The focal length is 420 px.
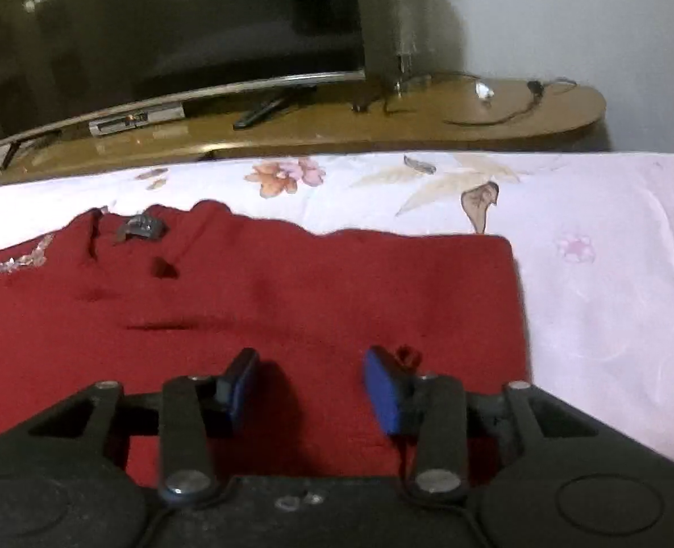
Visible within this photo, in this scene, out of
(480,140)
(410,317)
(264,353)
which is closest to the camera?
(264,353)

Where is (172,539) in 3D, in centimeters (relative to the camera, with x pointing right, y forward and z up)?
(-2.1, 4.3, -3.4)

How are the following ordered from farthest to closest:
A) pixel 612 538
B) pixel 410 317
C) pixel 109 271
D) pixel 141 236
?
pixel 141 236 > pixel 109 271 > pixel 410 317 > pixel 612 538

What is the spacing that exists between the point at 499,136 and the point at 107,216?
21.65 inches

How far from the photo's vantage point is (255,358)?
0.446 feet

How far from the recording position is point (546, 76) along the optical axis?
2.759ft

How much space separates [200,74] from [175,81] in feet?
0.196

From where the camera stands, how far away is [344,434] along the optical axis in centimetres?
12.3

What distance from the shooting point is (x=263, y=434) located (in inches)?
4.91

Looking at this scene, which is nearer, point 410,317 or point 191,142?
point 410,317

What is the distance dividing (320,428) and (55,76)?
106.2 centimetres

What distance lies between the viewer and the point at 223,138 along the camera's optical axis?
2.281 feet

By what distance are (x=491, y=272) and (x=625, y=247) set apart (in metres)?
0.106

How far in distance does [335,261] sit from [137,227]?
0.486 ft

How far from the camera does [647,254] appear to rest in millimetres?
200

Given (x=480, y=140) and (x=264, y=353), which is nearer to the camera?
(x=264, y=353)

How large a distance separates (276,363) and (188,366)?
3.4 centimetres

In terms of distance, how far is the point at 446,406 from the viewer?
8.5 centimetres

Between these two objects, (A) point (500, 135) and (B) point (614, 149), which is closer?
(A) point (500, 135)

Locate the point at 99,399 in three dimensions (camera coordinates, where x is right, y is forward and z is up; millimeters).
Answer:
(-52, 80, -28)

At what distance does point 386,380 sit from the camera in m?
0.109

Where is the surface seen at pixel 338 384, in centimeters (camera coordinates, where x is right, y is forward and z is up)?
(0.1, 13.6, -3.6)

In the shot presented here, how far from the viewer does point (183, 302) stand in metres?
0.194
